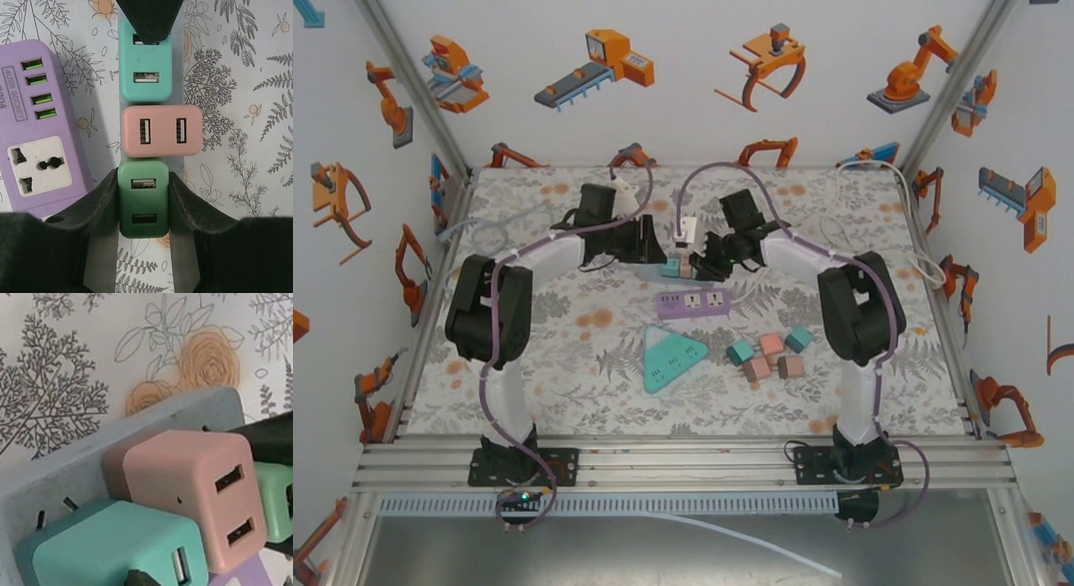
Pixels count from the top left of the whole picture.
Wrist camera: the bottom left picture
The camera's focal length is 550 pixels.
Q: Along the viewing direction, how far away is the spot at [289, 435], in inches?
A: 7.4
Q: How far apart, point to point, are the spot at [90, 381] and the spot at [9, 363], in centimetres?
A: 3.7
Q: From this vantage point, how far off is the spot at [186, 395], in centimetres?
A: 24.5
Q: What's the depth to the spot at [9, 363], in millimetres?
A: 207
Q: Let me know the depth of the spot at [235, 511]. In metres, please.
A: 0.175
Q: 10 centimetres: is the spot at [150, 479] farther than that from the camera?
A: Yep.
